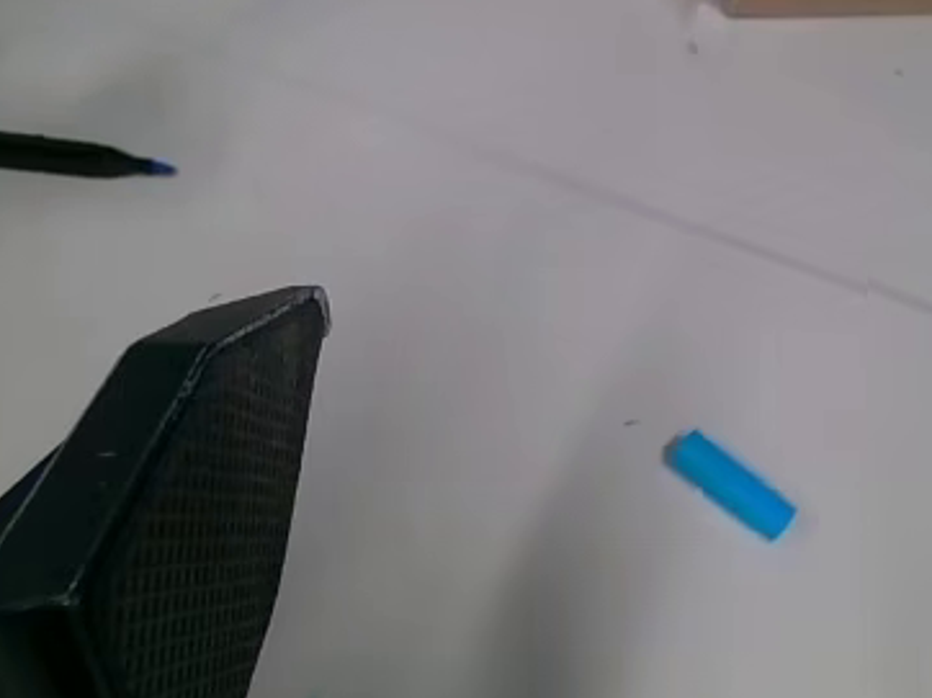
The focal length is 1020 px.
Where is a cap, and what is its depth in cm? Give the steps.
Location: (729, 488)
Opposite edges: (673, 439), (789, 529)
Apparent span = √((789 − 673)² + (529 − 439)²) = 147 px
Real span ≈ 3.5 cm
Distance from the camera = focal length × real span ÷ apparent span = 1020 × 3.5 ÷ 147 = 24.3 cm
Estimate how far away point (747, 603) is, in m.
0.232
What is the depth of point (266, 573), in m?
0.086
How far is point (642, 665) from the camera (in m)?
0.217
